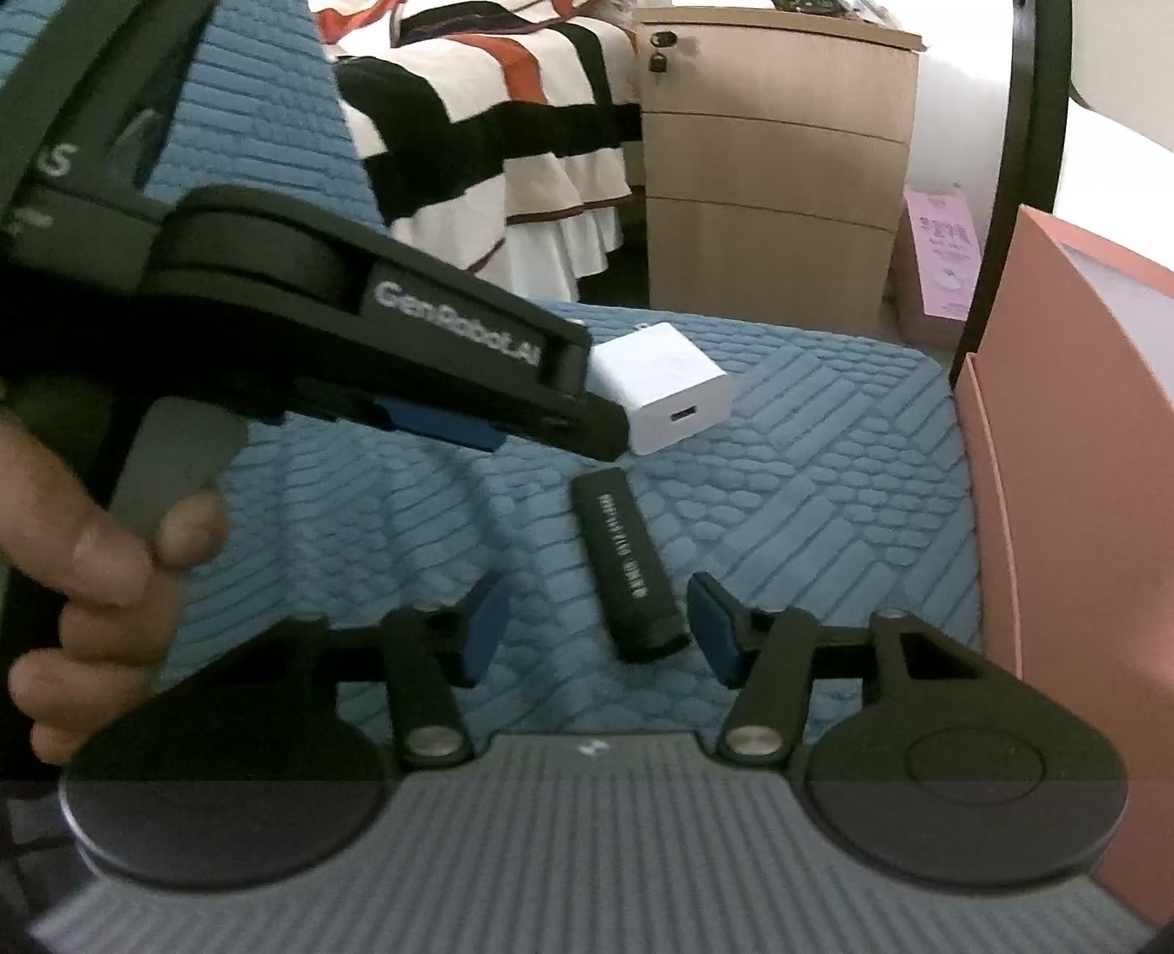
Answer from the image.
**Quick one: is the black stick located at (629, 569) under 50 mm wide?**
yes

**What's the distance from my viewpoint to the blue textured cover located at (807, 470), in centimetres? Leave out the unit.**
22

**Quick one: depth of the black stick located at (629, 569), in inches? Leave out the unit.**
7

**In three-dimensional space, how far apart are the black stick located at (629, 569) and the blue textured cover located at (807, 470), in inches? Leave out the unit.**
4

